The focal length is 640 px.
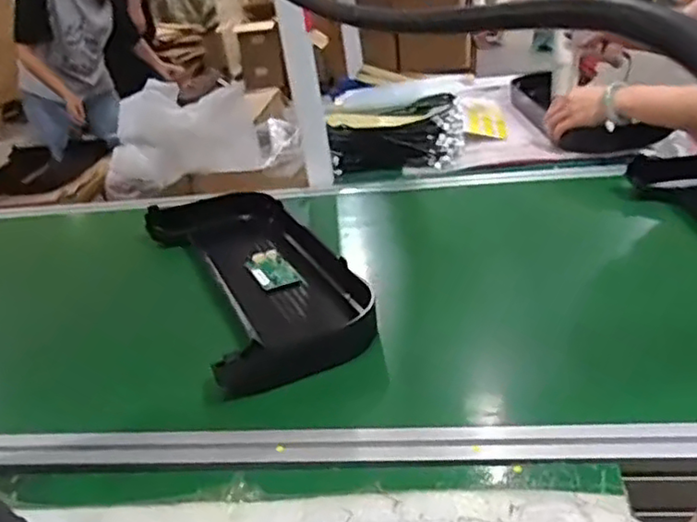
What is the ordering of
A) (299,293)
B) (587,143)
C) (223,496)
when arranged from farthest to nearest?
1. (587,143)
2. (299,293)
3. (223,496)

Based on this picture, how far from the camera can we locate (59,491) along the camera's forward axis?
535 millimetres

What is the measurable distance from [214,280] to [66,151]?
1956 millimetres

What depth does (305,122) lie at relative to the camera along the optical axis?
1.20 metres

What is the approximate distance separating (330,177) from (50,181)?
162.9 cm

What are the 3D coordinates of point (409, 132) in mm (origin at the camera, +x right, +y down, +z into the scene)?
(114, -230, 1201)

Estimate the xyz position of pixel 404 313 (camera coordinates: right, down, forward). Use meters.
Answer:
(0.082, 0.076, 0.910)

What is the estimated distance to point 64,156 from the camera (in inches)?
100.11

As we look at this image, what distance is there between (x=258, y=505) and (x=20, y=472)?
0.762 feet

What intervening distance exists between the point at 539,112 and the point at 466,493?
0.98m

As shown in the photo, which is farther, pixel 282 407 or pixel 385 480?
pixel 282 407

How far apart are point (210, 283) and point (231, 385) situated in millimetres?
277

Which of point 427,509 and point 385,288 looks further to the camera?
point 385,288

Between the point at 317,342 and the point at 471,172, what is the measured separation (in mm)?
585

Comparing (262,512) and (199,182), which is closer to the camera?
(262,512)

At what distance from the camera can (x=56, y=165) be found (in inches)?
98.36

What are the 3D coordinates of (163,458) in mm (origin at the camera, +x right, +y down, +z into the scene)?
(-159, 172, 549)

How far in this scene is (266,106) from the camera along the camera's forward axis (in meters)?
2.78

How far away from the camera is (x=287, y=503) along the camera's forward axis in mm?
471

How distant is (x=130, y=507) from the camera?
49.2 cm

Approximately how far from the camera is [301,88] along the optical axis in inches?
46.32

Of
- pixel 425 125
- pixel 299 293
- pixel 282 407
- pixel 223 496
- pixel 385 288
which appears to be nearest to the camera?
pixel 223 496

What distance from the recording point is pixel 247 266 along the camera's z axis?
34.34 inches
